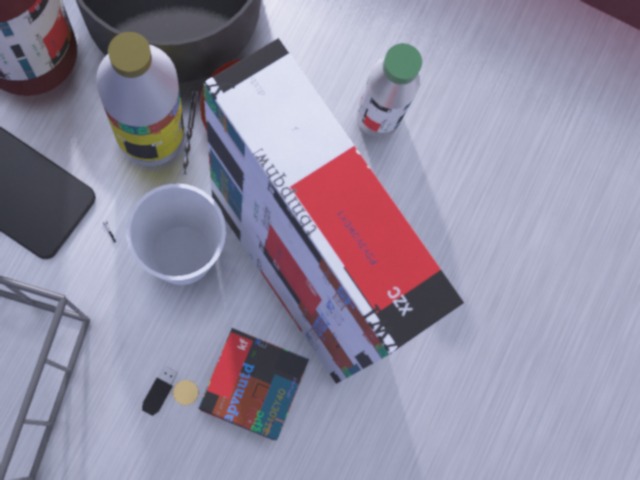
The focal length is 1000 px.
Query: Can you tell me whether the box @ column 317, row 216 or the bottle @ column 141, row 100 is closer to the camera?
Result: the box
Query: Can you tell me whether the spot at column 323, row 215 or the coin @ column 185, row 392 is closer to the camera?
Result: the spot at column 323, row 215
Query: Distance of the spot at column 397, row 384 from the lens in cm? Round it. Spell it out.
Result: eighty-seven centimetres
